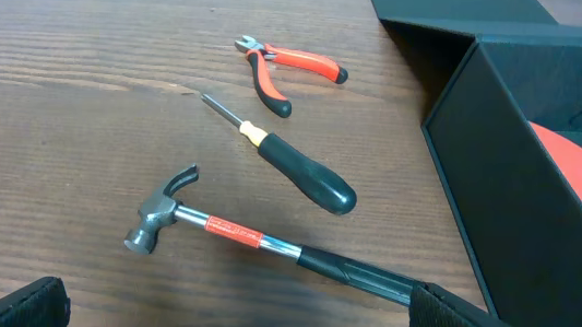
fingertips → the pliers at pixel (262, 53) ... 27.0 cm
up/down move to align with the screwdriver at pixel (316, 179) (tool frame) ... down 3.3 cm
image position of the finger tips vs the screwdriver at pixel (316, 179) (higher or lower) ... lower
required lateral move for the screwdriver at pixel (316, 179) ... right
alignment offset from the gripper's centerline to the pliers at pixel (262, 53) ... right 1.9 cm, up 3.0 cm
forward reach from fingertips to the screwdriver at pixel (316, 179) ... 13.6 cm
